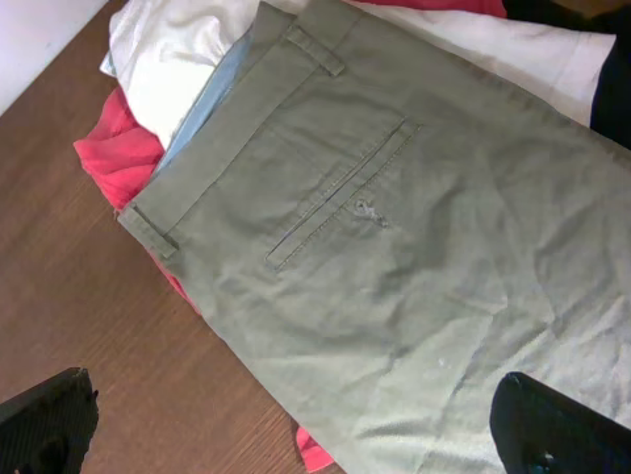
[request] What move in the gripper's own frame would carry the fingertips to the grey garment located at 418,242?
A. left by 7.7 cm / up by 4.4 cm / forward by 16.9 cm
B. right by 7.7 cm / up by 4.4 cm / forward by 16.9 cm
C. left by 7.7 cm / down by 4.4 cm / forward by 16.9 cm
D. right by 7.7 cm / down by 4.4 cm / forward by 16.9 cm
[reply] D.
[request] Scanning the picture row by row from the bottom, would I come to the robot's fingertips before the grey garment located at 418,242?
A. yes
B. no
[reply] A.
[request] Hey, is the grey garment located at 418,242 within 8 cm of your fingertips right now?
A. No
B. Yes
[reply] A.
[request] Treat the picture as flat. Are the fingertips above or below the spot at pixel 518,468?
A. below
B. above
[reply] B.
